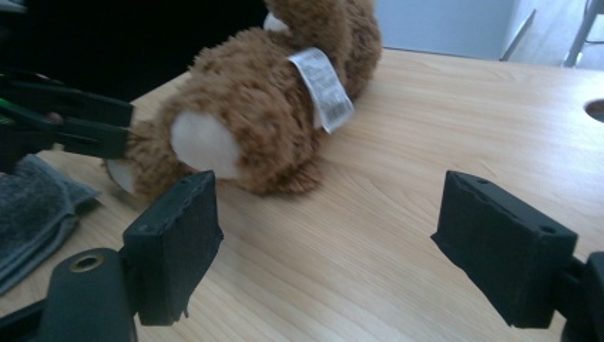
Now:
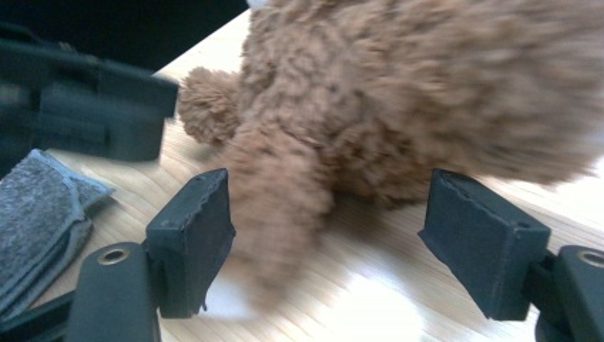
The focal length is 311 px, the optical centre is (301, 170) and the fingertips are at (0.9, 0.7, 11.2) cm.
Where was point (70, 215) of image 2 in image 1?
[62, 210]
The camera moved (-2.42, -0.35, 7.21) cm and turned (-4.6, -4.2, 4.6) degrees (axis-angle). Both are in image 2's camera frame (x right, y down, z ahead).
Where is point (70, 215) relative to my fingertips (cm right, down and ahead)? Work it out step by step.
In image 1: (62, 210)
Lens distortion: small
Without the rotation = (62, 210) rotated by (4.6, 4.2, -4.6) degrees = (101, 200)
Shift in x = 101 - 70 = 31 px
Pixels from centre = 101 - 301 = -200 px
Depth = (focal length * move right - pixels from centre * move ahead) / shift = (311 * (-2.42) - (-200) * 7.21) / 31 = (-752.62 - (-1442)) / 31 = 689.38 / 31 = 22.2 cm
Right of the camera ~ -16.7 cm
Down from the camera ~ 3.3 cm
From the fingertips = (right, down, depth) - fingertips = (-16.7, 3.3, 22.2) - (0.9, 0.7, 11.2) = (-17.6, 2.6, 11.0) cm
Between the fingers? no
